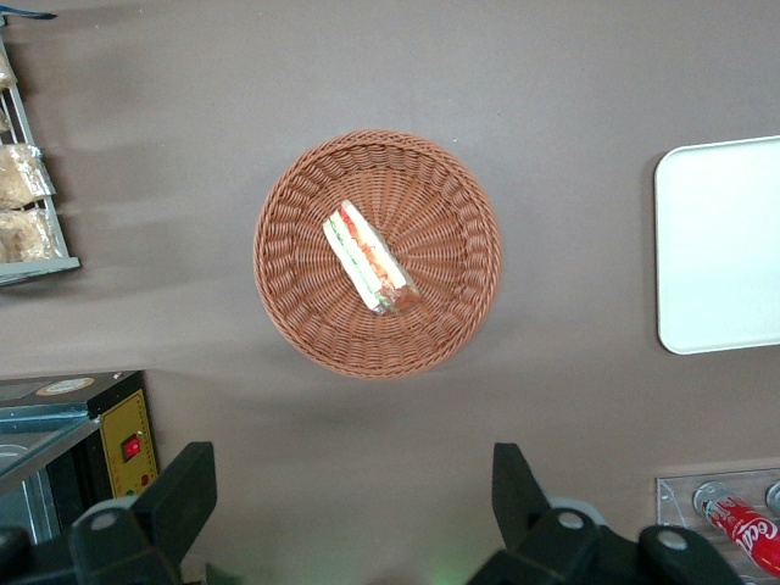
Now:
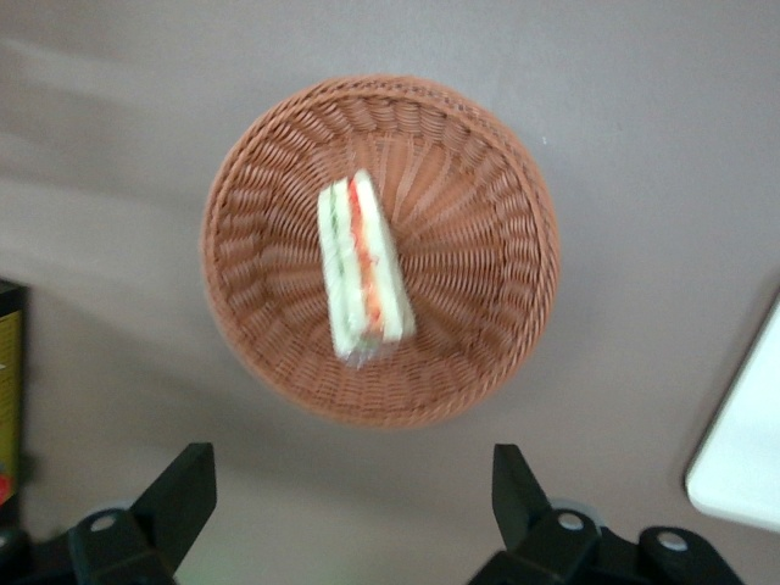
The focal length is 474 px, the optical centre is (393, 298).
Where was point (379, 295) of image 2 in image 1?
[383, 265]
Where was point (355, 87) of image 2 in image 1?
[322, 150]
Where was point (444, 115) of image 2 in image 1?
[382, 146]
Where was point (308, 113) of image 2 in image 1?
[299, 177]
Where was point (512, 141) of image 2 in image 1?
[431, 146]
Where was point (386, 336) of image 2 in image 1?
[396, 287]
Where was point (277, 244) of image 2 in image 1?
[306, 273]
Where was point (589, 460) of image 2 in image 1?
[583, 349]
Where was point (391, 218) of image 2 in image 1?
[375, 225]
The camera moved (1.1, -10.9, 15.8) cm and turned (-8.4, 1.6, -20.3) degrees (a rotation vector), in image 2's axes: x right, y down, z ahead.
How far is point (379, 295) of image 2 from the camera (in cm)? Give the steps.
Same point in image 1: (383, 265)
Lens distortion: small
Corrected for the turn = (383, 265) rotated by (8.4, -1.6, 20.3) degrees = (394, 192)
Parallax in y = 192 - 295 = -103 px
Pixels from centre = 192 - 298 = -106 px
Depth = (focal length * move down - pixels from centre * move ahead) / parallax = (474 * (-10.9) - (-106) * 15.8) / (-103) = (-5166.6 - (-1674.8)) / (-103) = -3491.8 / (-103) = 33.9 cm
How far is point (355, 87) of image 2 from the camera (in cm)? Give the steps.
Same point in image 1: (322, 150)
Lens distortion: small
Corrected for the turn = (322, 150) rotated by (8.4, -1.6, 20.3) degrees = (376, 51)
Parallax in y = 51 - 87 = -36 px
Pixels from centre = 51 - 298 = -247 px
Depth = (focal length * move down - pixels from centre * move ahead) / parallax = (474 * (-10.9) - (-247) * 15.8) / (-36) = (-5166.6 - (-3902.6)) / (-36) = -1264 / (-36) = 35.1 cm
